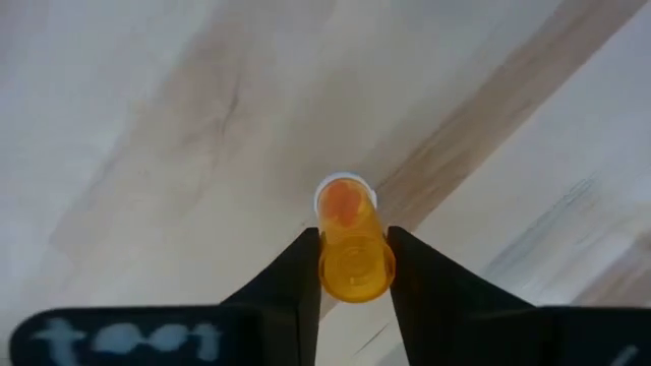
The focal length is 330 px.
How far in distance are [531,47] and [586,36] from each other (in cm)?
2.5

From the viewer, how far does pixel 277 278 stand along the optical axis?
2.78 inches

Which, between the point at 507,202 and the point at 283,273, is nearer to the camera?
the point at 283,273

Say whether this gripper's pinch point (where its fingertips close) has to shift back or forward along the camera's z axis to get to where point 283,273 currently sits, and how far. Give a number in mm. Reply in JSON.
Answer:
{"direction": "back", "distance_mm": 37}

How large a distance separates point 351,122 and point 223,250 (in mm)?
90

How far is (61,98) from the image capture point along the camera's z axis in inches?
5.67

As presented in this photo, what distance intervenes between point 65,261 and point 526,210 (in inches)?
9.24

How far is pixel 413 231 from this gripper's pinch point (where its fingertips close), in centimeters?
6.6

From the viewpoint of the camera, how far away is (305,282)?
7.1 centimetres

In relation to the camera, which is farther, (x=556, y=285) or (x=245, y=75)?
(x=556, y=285)

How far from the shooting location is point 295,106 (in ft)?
0.49

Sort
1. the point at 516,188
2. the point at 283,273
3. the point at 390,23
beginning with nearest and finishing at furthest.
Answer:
the point at 283,273
the point at 390,23
the point at 516,188

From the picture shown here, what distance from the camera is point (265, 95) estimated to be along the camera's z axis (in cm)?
14.7

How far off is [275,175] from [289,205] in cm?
1.6

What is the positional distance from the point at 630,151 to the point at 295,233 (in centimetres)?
17.0

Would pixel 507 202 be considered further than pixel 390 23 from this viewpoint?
Yes

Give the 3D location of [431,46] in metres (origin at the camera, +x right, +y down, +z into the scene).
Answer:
(0.046, -0.062, 0.144)

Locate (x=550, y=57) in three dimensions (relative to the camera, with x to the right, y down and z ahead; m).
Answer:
(0.101, -0.059, 0.147)

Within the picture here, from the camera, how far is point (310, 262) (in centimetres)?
8.0

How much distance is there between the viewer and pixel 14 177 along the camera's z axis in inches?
5.99

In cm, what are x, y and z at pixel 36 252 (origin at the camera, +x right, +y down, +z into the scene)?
(-14.6, 3.3, 16.3)

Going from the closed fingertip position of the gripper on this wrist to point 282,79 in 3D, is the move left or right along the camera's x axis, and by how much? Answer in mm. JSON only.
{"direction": "left", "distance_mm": 30}

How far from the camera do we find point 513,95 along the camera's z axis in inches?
5.94

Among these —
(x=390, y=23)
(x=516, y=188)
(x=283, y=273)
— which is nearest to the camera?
(x=283, y=273)

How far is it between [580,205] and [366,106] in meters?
0.12

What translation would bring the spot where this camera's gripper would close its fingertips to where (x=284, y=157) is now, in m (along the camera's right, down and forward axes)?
(-0.031, -0.033, 0.045)

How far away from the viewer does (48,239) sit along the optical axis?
0.528 ft
